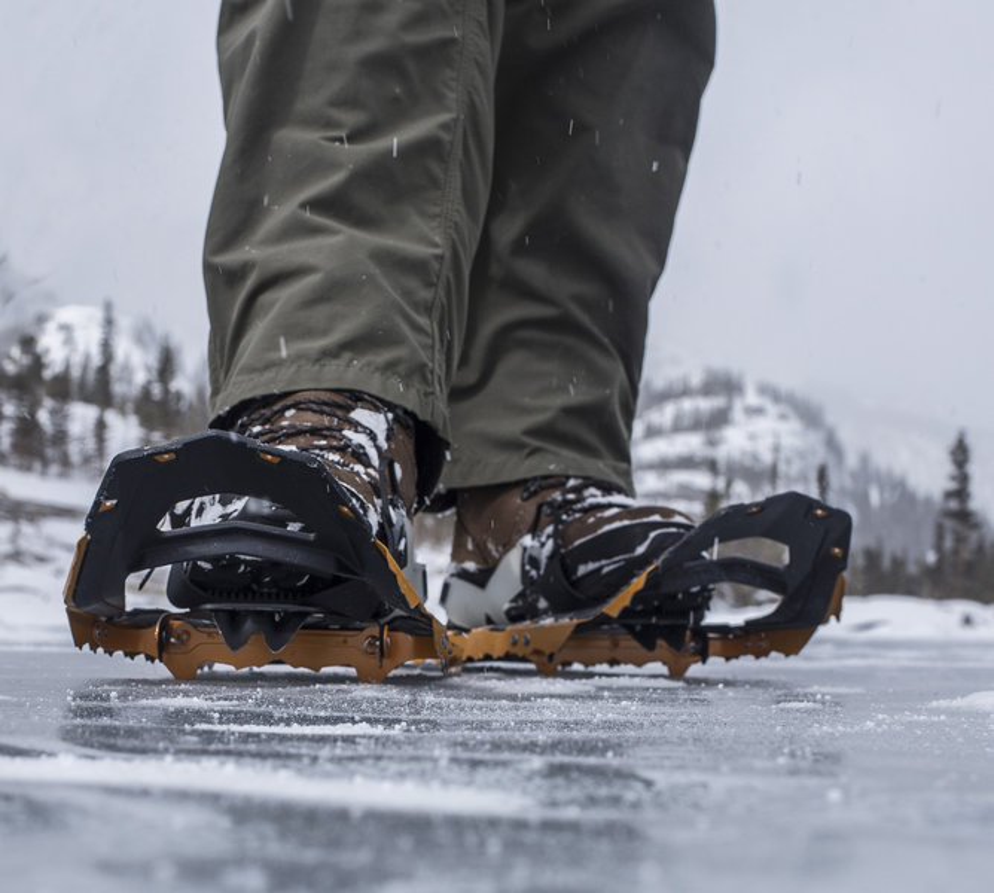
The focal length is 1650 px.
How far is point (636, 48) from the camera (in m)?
1.115
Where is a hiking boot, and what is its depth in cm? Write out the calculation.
Position in the image: (549, 549)
Opposite edges: (448, 576), (683, 517)
Span in the image = √((683 - 448)² + (576 - 517)²) = 242 px
Actual span ≈ 16.0 cm
Depth = focal length · actual span / span in the image = 1650 · 16.0 / 242 = 109.1 cm
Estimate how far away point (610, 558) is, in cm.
108.0
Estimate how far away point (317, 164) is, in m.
1.064
